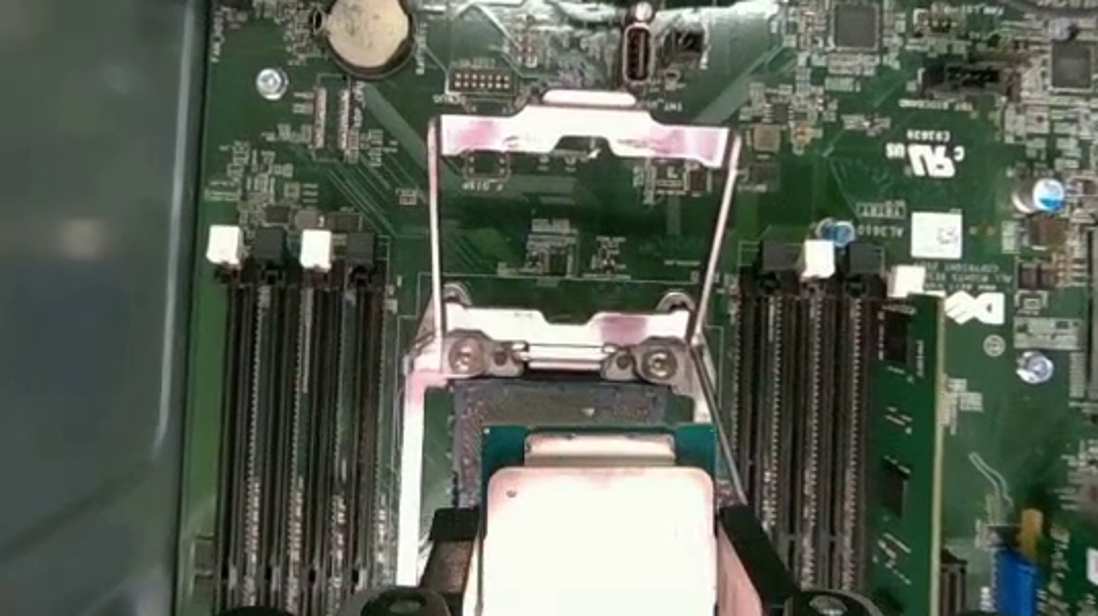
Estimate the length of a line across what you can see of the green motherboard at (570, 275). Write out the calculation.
Actual span ≈ 22.5 cm
Edge pixels: (198, 272), (1095, 280)
Span in the image = √((1095 − 198)² + (280 − 272)²) = 897 px
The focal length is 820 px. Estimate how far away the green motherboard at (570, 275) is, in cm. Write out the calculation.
Distance from the camera = focal length × actual span ÷ span in the image = 820 × 22.5 ÷ 897 = 20.6 cm
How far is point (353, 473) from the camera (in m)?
0.20
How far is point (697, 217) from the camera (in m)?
0.20
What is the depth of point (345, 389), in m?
0.20
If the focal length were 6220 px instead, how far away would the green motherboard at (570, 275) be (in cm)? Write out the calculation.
Distance from the camera = focal length × actual span ÷ span in the image = 6220 × 22.5 ÷ 897 = 156.0 cm
